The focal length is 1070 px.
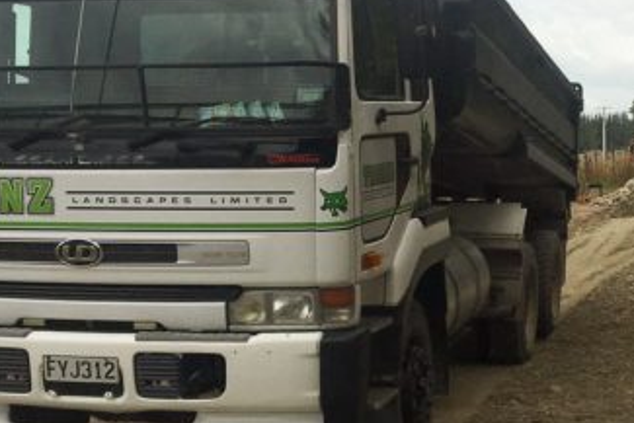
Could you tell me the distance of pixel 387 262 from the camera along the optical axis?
5.14 m

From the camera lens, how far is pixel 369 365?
4863mm

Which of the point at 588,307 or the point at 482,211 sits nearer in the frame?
the point at 482,211

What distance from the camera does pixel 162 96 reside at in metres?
4.80

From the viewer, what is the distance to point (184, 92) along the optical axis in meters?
4.80

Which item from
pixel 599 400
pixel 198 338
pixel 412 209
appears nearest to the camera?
pixel 198 338

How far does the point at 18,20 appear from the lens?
16.7 feet

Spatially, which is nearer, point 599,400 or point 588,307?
point 599,400

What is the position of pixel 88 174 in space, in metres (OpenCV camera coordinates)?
(-0.97, -0.16, 4.72)

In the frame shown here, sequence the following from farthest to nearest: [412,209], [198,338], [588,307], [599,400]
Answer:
1. [588,307]
2. [599,400]
3. [412,209]
4. [198,338]

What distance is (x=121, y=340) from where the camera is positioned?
185 inches

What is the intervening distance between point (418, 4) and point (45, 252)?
2086 mm

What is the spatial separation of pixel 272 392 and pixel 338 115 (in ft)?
4.02

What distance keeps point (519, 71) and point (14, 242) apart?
4.53m

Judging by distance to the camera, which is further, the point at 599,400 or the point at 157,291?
the point at 599,400

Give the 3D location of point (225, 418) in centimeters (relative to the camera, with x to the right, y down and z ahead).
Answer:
(-40, 91, 471)

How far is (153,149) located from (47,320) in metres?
0.92

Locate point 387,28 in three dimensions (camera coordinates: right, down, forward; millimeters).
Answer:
(346, -895, 5264)

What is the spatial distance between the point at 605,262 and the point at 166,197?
11.9 meters

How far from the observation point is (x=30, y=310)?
4880mm

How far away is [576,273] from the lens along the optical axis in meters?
14.4

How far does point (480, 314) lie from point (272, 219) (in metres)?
3.69

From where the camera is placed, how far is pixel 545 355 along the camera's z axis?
8.92 metres
